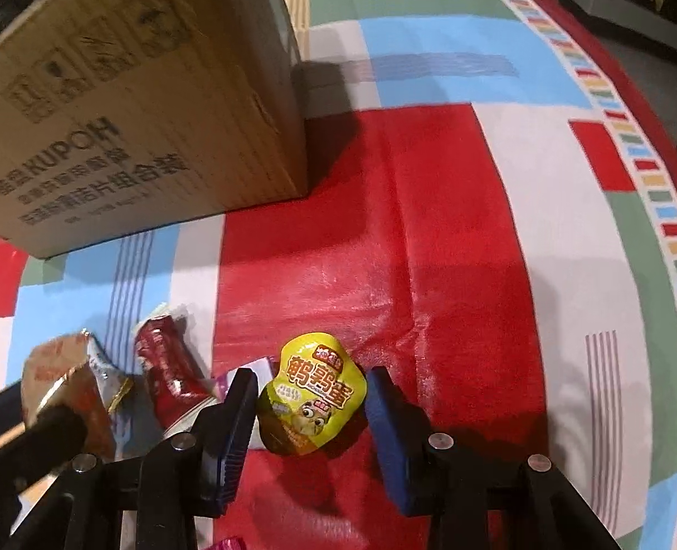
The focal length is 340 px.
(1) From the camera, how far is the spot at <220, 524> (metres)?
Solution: 0.127m
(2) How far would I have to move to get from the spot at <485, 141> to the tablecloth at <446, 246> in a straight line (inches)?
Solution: 3.1in
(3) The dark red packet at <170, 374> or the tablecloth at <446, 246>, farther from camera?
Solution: The tablecloth
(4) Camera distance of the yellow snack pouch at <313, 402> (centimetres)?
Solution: 11.2cm
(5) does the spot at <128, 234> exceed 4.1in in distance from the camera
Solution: Yes
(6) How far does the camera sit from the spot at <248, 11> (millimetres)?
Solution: 93mm
